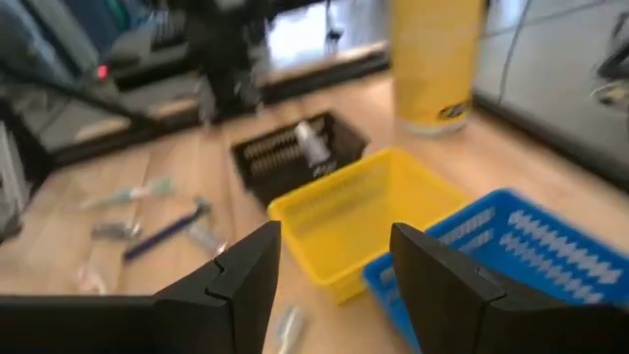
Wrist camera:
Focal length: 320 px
the yellow bin near [350, 212] along-axis offset from fingertips (meters) ... 0.232
the yellow bin near [350, 212] offset from gripper (L/R) (meters) ... right 0.032
